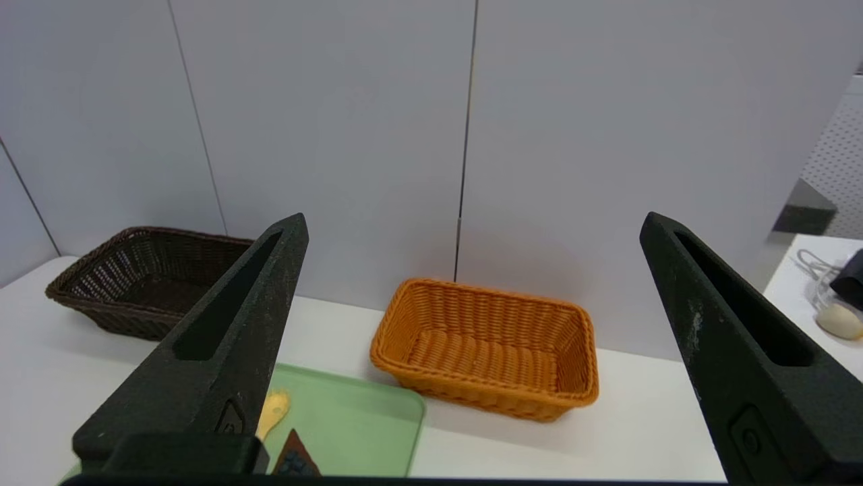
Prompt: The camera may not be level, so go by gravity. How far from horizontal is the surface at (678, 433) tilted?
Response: approximately 0°

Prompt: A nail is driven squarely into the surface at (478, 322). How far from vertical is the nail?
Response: approximately 74°

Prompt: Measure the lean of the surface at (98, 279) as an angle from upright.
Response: approximately 11°

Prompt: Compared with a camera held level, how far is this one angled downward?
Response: approximately 33°

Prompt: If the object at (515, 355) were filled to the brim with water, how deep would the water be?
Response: approximately 0.081 m

